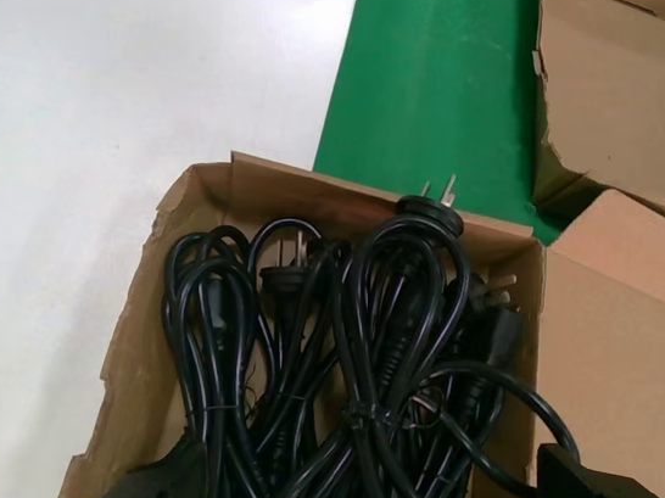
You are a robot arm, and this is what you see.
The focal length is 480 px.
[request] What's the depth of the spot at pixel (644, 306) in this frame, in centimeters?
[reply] Maybe 30.1 centimeters.
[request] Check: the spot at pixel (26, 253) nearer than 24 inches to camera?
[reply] Yes.
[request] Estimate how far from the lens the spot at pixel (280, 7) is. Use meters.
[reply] Looks like 0.365 meters.
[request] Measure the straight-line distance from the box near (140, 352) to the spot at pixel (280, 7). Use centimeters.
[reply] Just about 27.3 centimeters.
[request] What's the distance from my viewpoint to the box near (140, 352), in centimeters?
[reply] Roughly 24.0 centimeters from the viewpoint.
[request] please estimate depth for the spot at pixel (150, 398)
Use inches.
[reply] The spot at pixel (150, 398) sits about 9.7 inches away.
